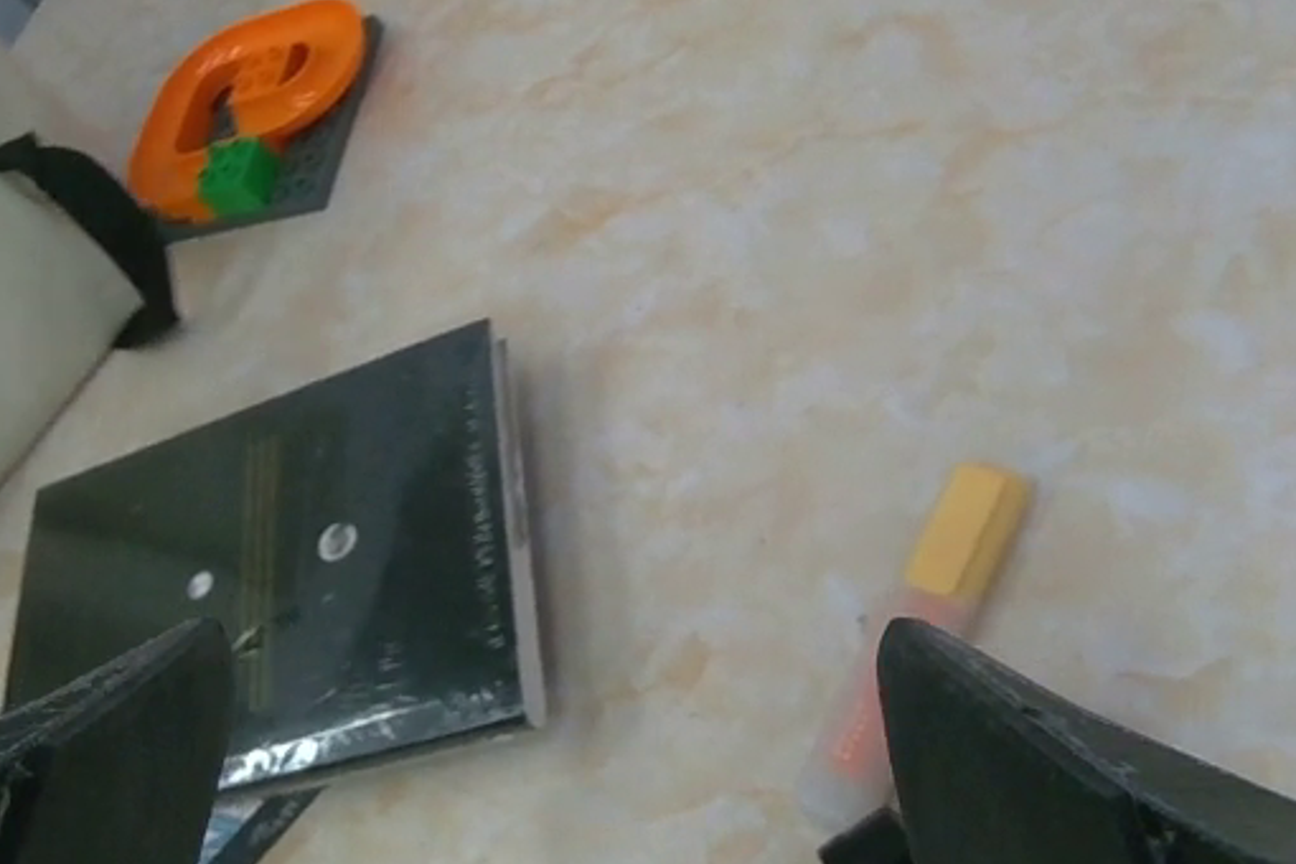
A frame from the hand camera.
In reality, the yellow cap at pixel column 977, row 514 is 2.4 cm wide.
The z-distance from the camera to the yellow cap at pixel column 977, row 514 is 31.4 cm.
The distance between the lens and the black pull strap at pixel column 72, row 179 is 51.1 cm.
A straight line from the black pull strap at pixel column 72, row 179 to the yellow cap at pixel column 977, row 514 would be 43.2 cm long.
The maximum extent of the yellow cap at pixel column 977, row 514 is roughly 4.1 cm.
